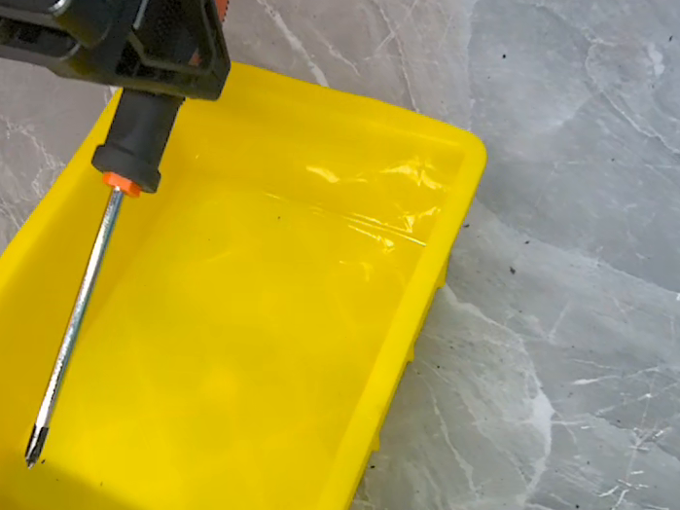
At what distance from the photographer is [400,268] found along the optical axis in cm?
34.8

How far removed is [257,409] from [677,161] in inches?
10.37

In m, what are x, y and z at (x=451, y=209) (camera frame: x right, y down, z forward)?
(0.045, -0.016, 0.279)

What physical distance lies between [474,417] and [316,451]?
0.076m

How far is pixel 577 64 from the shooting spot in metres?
0.427

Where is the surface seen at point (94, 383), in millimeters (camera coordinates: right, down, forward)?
(-124, 62, 320)

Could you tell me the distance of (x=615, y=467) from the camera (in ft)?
0.948

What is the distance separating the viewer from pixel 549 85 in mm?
420

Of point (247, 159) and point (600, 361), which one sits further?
point (247, 159)

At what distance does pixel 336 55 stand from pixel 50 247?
0.758ft

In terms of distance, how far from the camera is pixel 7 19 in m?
0.171

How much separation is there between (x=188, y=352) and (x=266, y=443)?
0.205 feet

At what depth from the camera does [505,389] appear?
1.023 ft

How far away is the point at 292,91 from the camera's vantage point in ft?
1.057

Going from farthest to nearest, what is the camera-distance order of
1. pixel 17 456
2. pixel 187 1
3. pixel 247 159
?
1. pixel 247 159
2. pixel 17 456
3. pixel 187 1

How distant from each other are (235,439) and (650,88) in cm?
30.8

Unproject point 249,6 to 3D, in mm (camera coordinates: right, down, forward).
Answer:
(-64, -157, 478)

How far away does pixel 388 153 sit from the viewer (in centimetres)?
31.6

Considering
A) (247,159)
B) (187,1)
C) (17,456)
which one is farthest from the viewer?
(247,159)

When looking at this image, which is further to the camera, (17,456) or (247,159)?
(247,159)

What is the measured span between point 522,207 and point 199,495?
8.76 inches

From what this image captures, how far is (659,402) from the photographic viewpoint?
0.999 feet
